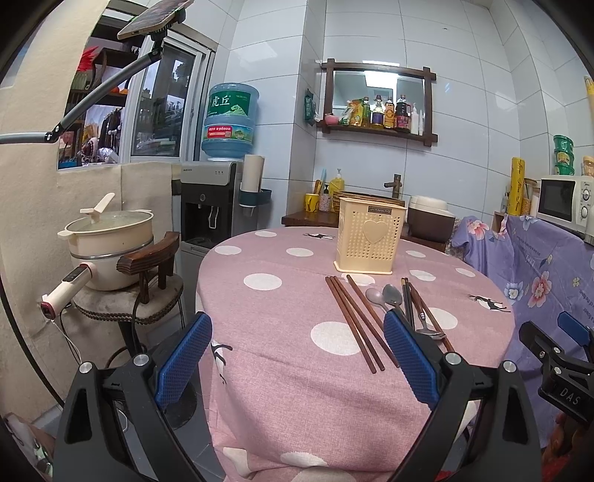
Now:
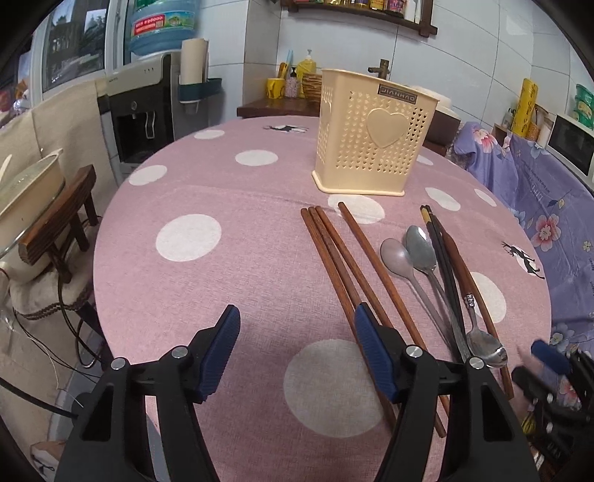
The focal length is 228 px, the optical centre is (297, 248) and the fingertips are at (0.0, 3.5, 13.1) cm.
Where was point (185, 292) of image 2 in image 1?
[263, 300]
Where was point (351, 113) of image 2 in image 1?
[354, 224]
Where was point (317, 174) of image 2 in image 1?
[336, 262]
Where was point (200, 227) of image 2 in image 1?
[270, 279]
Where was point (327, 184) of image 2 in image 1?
[342, 267]
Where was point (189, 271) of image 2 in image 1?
[266, 293]
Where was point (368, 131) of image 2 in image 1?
[364, 234]
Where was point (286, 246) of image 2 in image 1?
[316, 290]
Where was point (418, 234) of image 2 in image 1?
[390, 287]
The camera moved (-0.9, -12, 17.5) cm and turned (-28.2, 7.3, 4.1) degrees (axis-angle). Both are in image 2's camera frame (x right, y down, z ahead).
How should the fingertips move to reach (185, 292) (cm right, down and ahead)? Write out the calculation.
Same point in image 1: (263, 300)
Lens distortion: noticeable, but triangulation still works here
Corrected for the turn = (263, 300) rotated by (28.2, -7.3, -4.1) degrees = (231, 189)
Disparity in y = 189 − 292 = -103 px
Pixels from centre = 189 − 248 = -59 px
Depth = (focal length × move down − pixels from centre × move ahead) / disparity = (228 × (-12) − (-59) × 17.5) / (-103) = (-2736 − (-1032.5)) / (-103) = -1703.5 / (-103) = 16.5 cm
Right of the camera ≈ -9.0 cm
Down from the camera ≈ 3.5 cm
From the fingertips = (right, down, depth) − fingertips = (-9.0, 3.5, 16.5) − (0.0, 3.5, 13.1) = (-9.0, 0.0, 3.4) cm
If I closed now, would that point be between the fingertips? no
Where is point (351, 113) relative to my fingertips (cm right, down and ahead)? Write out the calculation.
Same point in image 1: (354, 224)
Lens distortion: too large to triangulate
Depth ≈ 20.8 cm
Right of the camera ≈ 5.8 cm
Down from the camera ≈ -14.5 cm
From the fingertips = (right, down, depth) − fingertips = (5.8, -14.5, 20.8) − (0.0, 3.5, 13.1) = (5.8, -18.0, 7.7) cm
If I closed now, would that point be between the fingertips? no
